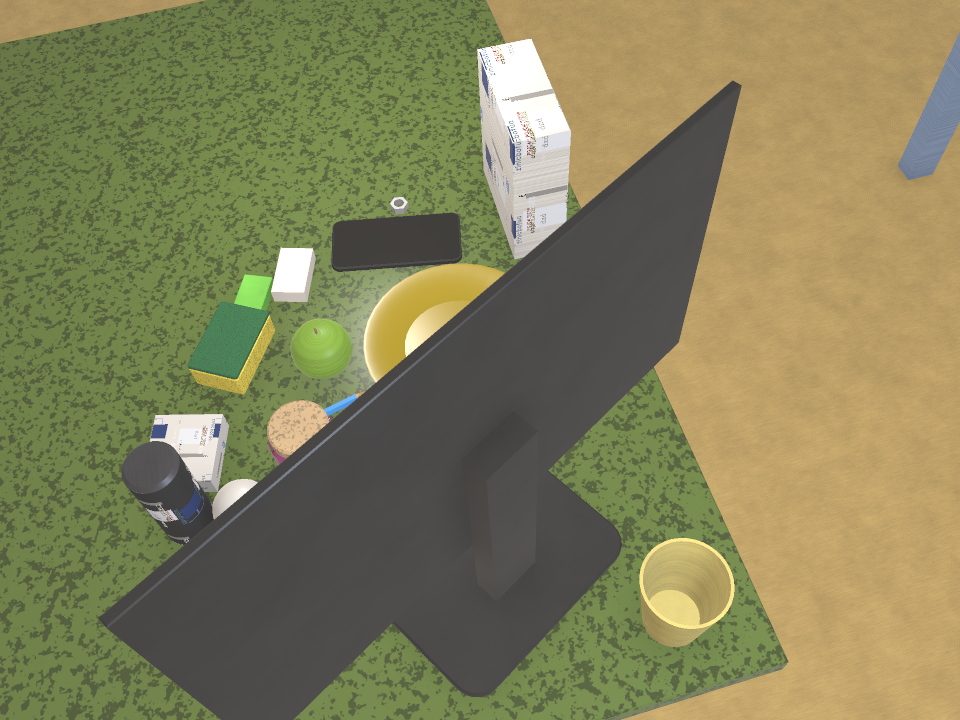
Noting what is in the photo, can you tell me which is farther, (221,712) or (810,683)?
(810,683)

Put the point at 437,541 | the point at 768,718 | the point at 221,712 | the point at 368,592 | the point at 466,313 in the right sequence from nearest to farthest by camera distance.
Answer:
the point at 466,313 → the point at 221,712 → the point at 368,592 → the point at 437,541 → the point at 768,718

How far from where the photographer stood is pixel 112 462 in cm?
101.6

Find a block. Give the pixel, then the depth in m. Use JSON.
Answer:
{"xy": [255, 292], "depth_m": 1.109}

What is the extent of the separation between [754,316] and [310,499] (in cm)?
162.7

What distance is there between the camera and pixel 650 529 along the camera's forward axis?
950 mm

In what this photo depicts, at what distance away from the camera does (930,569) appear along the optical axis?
170.8 cm

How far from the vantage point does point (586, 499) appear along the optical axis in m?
0.97

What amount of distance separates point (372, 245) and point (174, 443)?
33.6 centimetres

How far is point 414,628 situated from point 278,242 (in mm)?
520

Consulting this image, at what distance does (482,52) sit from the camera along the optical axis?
1056 millimetres

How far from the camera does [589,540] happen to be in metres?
0.94

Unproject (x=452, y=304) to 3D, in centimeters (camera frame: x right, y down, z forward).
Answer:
(-3.2, -6.5, 110.5)

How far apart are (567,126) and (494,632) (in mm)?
515

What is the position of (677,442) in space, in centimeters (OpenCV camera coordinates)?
(20.9, 8.7, 100.1)

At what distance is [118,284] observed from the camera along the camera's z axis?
1.15 metres

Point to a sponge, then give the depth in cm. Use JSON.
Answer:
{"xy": [232, 347], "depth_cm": 104.3}

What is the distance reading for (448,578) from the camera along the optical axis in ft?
3.02

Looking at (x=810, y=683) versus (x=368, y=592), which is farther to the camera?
(x=810, y=683)
